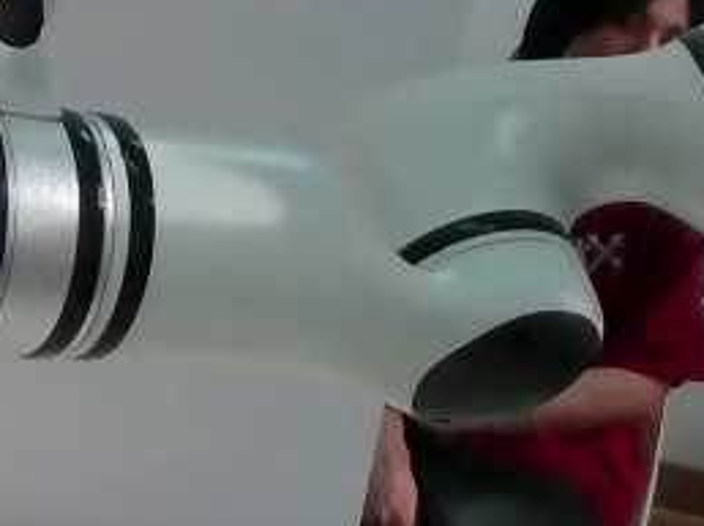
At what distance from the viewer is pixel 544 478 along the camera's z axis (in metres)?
2.062

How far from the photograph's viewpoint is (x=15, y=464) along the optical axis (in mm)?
782

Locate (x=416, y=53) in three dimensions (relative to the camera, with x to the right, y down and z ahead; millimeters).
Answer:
(28, -94, 759)

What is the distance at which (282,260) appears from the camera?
16.23 inches

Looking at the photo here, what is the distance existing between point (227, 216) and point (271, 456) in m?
0.393

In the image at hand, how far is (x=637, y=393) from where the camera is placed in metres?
2.093

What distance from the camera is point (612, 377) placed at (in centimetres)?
209.0

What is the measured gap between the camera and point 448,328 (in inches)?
16.96

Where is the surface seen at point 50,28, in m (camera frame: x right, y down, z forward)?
(-0.137, -0.107, 0.750)

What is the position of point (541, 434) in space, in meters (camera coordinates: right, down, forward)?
(0.237, 0.217, 2.114)

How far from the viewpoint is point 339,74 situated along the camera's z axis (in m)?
0.758

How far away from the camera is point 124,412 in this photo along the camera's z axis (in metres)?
0.780

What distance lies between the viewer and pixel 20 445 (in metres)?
0.781
